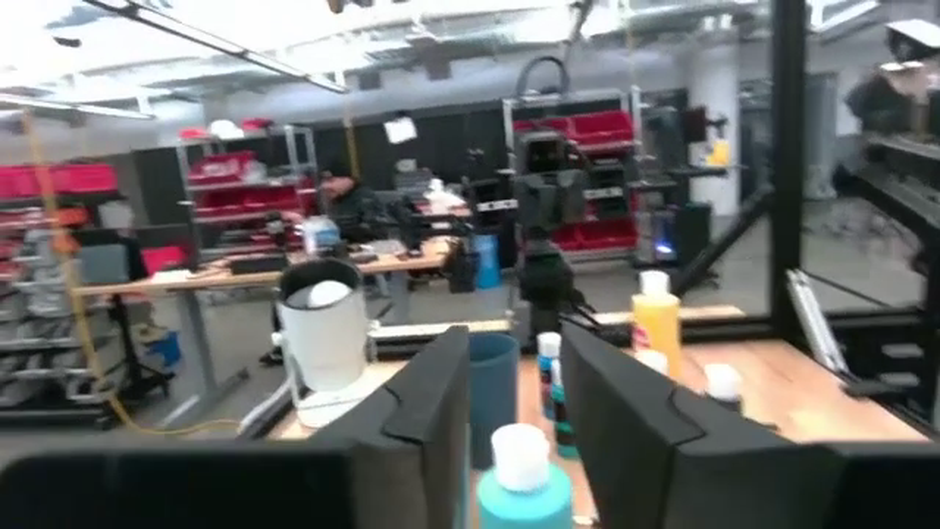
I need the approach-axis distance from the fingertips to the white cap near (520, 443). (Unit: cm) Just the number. 10
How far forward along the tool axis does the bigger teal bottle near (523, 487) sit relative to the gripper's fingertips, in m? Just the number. 0.09
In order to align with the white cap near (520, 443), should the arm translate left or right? right
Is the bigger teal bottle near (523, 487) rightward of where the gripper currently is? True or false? true
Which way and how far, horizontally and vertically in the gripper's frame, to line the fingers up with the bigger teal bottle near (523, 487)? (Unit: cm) 1 to the right, 13 down
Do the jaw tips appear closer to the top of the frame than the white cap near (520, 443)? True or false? true
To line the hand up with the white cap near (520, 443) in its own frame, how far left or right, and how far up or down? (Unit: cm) 1 to the right, 11 down
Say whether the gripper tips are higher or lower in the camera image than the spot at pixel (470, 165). lower
